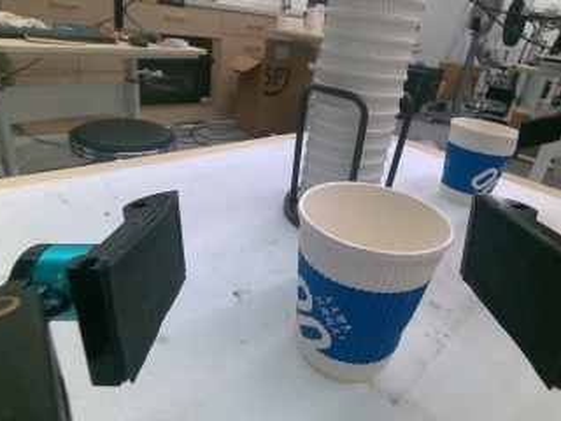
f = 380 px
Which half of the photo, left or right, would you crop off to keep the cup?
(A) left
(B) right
A
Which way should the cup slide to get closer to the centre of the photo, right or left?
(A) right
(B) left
B
